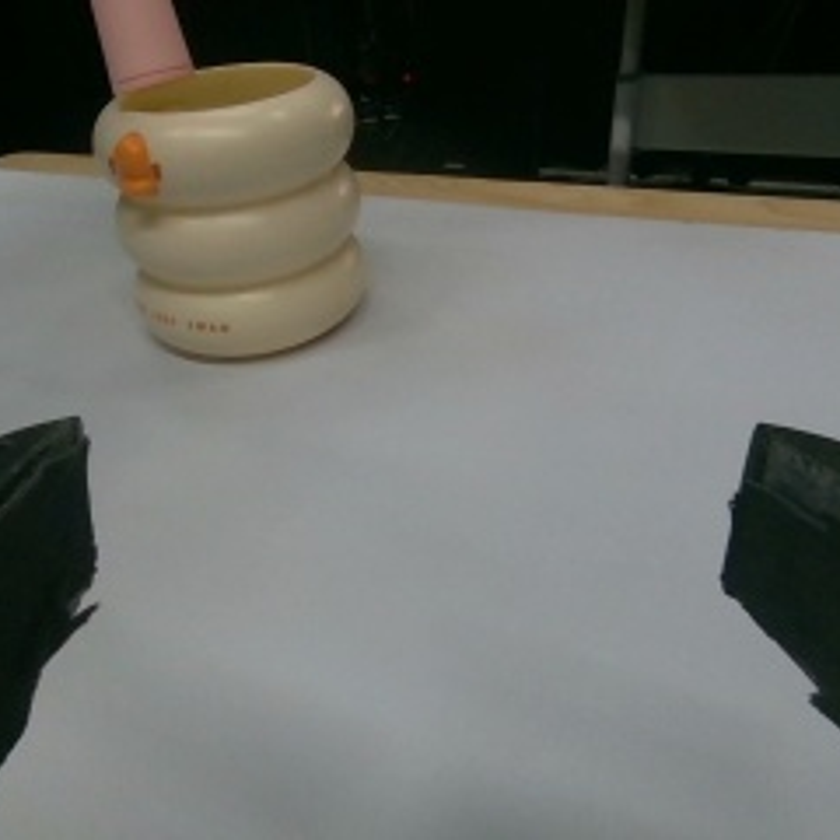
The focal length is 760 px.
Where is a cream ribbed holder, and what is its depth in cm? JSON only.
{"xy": [222, 141], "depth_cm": 26.3}
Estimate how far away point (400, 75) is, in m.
1.809
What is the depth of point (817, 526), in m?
0.079
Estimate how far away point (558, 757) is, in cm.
16.5
